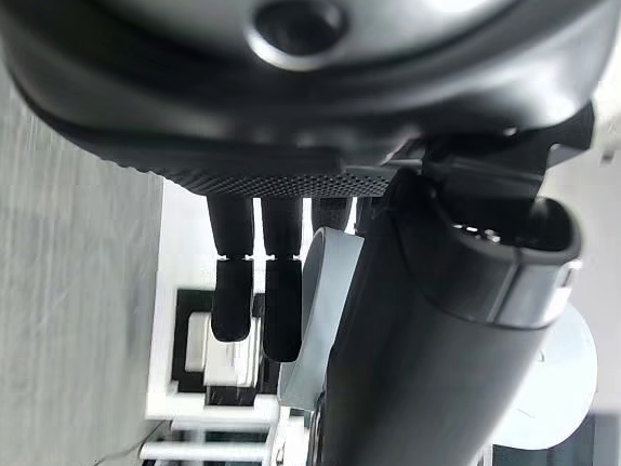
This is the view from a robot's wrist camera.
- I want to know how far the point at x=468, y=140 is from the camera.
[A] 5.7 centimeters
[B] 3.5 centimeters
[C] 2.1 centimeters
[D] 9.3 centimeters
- [A]
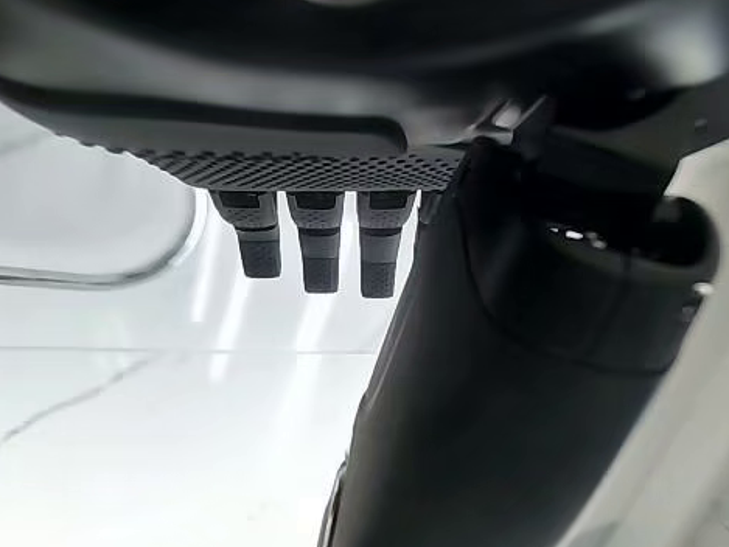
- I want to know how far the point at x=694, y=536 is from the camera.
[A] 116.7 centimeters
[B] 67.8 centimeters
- [A]
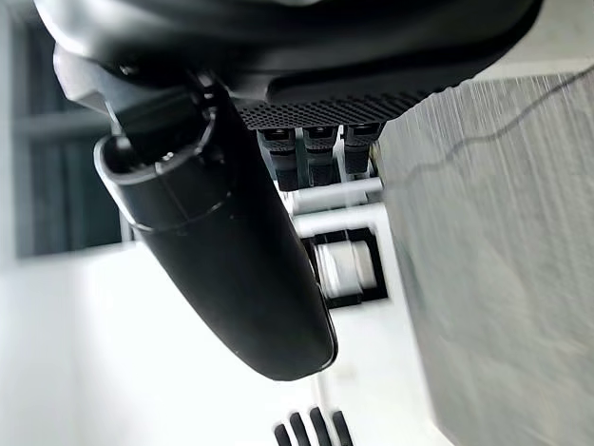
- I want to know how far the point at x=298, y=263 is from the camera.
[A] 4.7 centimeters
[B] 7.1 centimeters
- [B]
